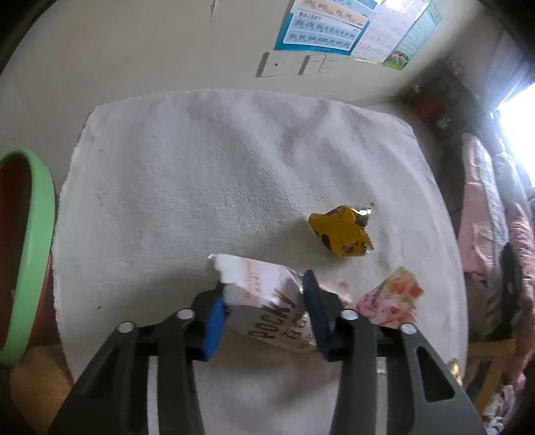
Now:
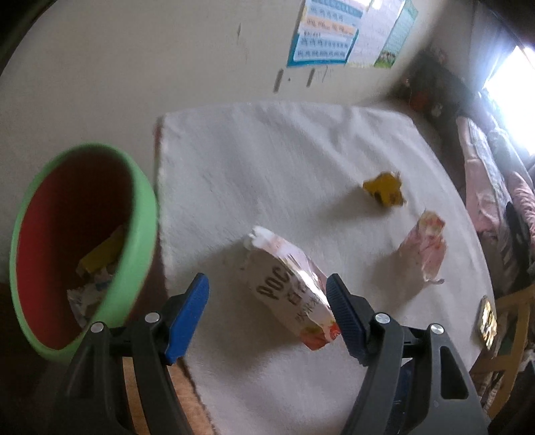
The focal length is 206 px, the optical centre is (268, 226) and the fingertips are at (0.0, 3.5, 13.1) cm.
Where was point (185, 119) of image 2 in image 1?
[108, 114]
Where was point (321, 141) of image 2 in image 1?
[265, 147]
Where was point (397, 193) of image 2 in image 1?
[357, 241]
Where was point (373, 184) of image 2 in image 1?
[322, 224]
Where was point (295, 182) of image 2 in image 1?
[201, 208]
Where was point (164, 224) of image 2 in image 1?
[54, 251]
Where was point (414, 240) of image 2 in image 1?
[365, 311]
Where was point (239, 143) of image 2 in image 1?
[149, 147]
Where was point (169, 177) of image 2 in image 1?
[68, 194]
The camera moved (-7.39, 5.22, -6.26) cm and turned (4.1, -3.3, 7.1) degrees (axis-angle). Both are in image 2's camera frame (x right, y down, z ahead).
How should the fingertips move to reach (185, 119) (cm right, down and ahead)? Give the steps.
In image 1: (108, 114)
Lens distortion: too large to triangulate
Estimated depth ≈ 23.3 cm
Right of the camera ≈ -11.1 cm
Down from the camera ≈ -14.3 cm
Offset = (right, down, depth) - fingertips = (-11.1, -14.3, 23.3) - (0.0, 3.5, 13.1) = (-11.1, -17.8, 10.2) cm
Would closing now pinch that exact spot? no
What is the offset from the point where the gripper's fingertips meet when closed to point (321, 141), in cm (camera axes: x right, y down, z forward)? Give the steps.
In image 1: (265, 147)
Lens distortion: too large to triangulate
Estimated depth ≈ 25.8 cm
Right of the camera ≈ 7.4 cm
Down from the camera ≈ -11.6 cm
Offset = (right, down, depth) - fingertips = (7.4, -11.6, 25.8) - (0.0, 3.5, 13.1) = (7.4, -15.1, 12.7) cm
Would closing now pinch that exact spot? no
